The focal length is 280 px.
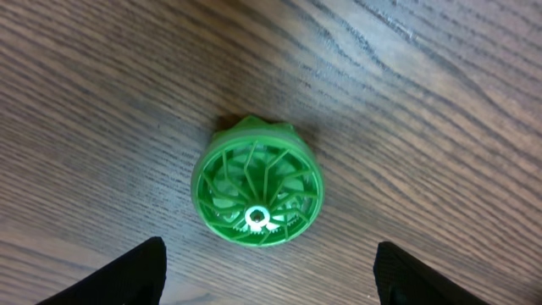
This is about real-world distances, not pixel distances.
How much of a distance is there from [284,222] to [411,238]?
0.263 feet

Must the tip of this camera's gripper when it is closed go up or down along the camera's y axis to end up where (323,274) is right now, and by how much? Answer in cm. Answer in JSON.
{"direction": "down", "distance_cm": 3.5}

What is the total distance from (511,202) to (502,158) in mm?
28

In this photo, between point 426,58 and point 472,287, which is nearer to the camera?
point 426,58

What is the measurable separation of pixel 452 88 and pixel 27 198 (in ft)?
0.659

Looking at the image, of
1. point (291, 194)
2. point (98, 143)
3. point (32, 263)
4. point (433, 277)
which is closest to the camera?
point (433, 277)

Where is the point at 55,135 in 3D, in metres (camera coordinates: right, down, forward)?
(-0.095, -0.008, 0.120)

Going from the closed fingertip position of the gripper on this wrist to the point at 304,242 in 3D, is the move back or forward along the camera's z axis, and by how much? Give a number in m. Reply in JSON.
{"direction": "forward", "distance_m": 0.049}

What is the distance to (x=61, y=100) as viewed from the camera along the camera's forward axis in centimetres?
11.4

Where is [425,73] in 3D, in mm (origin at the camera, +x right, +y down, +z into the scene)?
(62, -33, 111)

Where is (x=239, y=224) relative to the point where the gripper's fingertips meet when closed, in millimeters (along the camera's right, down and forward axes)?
(-12, -6, 13)

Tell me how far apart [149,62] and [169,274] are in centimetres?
11.3

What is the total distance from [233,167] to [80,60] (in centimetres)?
7.5

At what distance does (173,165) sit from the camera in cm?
12.6

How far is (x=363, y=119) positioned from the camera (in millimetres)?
118

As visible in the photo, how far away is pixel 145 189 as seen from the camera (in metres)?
0.131

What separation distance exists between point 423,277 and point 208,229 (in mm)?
102

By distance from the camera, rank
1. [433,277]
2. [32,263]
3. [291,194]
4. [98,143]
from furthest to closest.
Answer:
[32,263], [98,143], [291,194], [433,277]

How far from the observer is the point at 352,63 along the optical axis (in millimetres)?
109

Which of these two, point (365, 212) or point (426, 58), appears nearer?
point (426, 58)

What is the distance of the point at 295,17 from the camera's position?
102mm

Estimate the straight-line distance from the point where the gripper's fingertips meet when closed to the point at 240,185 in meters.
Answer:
0.025

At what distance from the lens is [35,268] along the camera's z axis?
14.9cm

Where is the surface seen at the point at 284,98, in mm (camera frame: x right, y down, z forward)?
(5, -23, 115)

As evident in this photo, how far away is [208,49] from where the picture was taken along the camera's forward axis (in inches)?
4.19

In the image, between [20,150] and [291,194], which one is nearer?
[291,194]

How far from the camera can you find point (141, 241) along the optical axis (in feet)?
0.469
